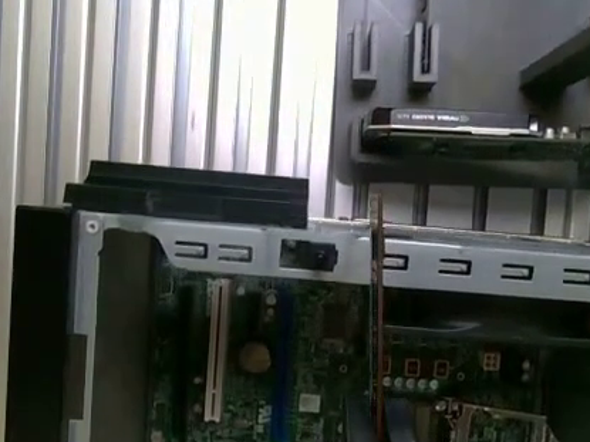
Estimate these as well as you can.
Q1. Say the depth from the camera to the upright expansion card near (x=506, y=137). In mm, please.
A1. 278 millimetres

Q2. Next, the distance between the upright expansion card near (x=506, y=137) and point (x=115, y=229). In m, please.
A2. 0.191 metres

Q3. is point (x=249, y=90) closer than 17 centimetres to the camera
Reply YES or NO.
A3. NO

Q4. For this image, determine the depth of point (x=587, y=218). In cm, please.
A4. 35.5 centimetres

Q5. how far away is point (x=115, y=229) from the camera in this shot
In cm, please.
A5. 20.4 centimetres

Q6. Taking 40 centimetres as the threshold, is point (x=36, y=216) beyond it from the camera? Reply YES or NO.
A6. NO

